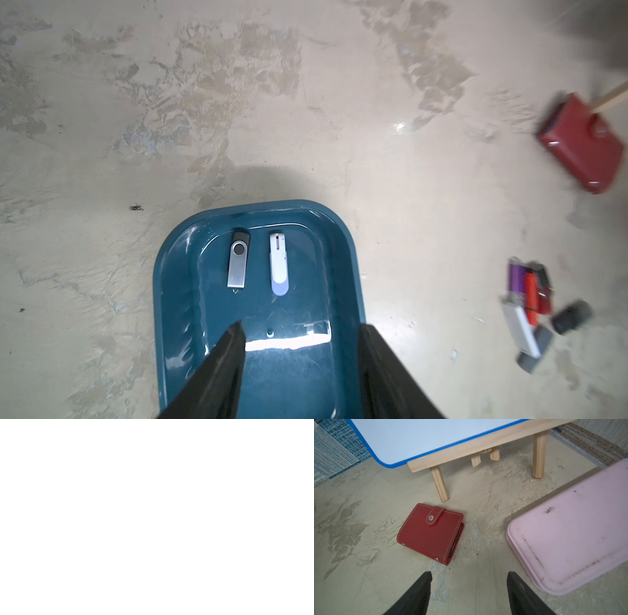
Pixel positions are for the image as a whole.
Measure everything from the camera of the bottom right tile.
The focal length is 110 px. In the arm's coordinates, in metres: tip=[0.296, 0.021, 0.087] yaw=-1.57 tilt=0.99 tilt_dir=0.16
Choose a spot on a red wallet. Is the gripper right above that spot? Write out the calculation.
Red wallet: at (431, 534)
Spot straight below the gripper: (481, 580)
Gap right in the picture ~ -0.080 m
Gap up in the picture ~ 0.062 m
Picture right, in the arm's axes = (cos(yaw), sin(yaw)) = (cos(-1.57), sin(-1.57)) = (0.001, -1.000)
Picture up, in the arm's axes = (-sin(yaw), cos(yaw)) = (1.000, 0.001)
Move = gap right * picture right + gap up * picture up = -0.080 * (0.001, -1.000) + 0.062 * (1.000, 0.001) = (0.062, 0.080) m
New position = tip + move = (0.296, 0.021) + (0.062, 0.080) = (0.358, 0.101) m
Distance to move = sqrt(0.062**2 + 0.080**2) = 0.101 m
Lined up (within 0.02 m)? 0.101 >= 0.02, so no
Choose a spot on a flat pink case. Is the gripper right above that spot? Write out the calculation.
Flat pink case: at (577, 529)
Spot straight below the gripper: (481, 580)
Gap right in the picture ~ 0.120 m
Gap up in the picture ~ 0.049 m
Picture right, in the arm's axes = (cos(yaw), sin(yaw)) = (cos(-1.57), sin(-1.57)) = (0.001, -1.000)
Picture up, in the arm's axes = (-sin(yaw), cos(yaw)) = (1.000, 0.001)
Move = gap right * picture right + gap up * picture up = 0.120 * (0.001, -1.000) + 0.049 * (1.000, 0.001) = (0.049, -0.120) m
New position = tip + move = (0.296, 0.021) + (0.049, -0.120) = (0.345, -0.099) m
Distance to move = sqrt(0.049**2 + (-0.120)**2) = 0.130 m
Lined up (within 0.02 m)? 0.130 >= 0.02, so no
